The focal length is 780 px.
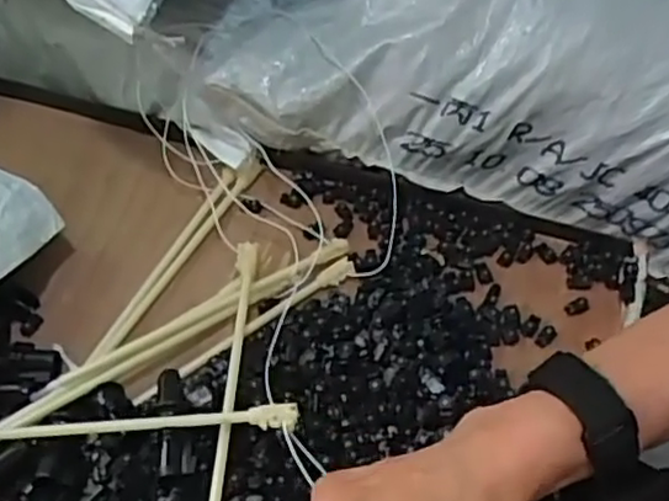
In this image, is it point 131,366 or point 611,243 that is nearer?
point 131,366

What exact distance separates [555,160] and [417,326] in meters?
0.18

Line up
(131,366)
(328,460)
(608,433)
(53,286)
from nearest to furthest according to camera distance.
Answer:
(608,433), (328,460), (131,366), (53,286)

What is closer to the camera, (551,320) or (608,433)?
(608,433)

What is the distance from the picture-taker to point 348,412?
433 mm

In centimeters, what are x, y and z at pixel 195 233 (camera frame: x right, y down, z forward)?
(-9.5, -1.2, 52.8)

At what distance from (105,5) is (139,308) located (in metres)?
0.19

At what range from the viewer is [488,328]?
48.6cm

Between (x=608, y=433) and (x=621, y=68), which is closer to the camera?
(x=608, y=433)

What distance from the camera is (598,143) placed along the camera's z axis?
557 millimetres

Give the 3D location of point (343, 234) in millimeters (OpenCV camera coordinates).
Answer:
(6, -11, 534)

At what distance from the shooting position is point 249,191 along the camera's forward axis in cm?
55.9

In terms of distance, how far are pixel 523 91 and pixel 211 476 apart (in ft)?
1.09

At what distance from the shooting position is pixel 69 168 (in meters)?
0.59

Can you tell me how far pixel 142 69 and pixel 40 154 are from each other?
0.11 m

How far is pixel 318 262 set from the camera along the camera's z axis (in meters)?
0.51

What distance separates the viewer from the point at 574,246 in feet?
1.72

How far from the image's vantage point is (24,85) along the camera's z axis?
2.026 feet

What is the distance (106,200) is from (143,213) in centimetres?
3.3

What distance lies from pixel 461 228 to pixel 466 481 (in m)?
0.24

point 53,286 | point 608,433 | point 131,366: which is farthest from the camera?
point 53,286

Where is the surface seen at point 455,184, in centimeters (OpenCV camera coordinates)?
(9.1, -5.0, 59.1)

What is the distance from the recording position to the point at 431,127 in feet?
1.81
